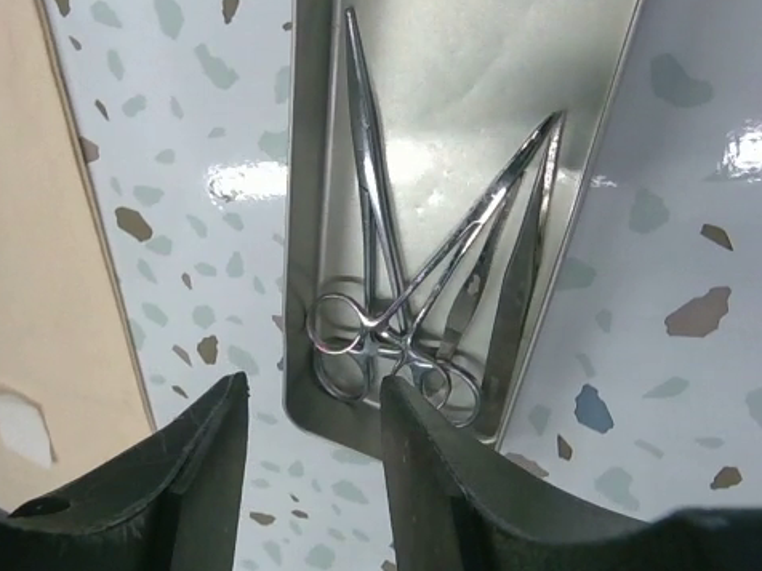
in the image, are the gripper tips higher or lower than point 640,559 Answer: Higher
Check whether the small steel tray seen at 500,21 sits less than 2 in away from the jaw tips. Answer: No
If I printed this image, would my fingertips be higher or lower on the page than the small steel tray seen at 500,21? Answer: Lower
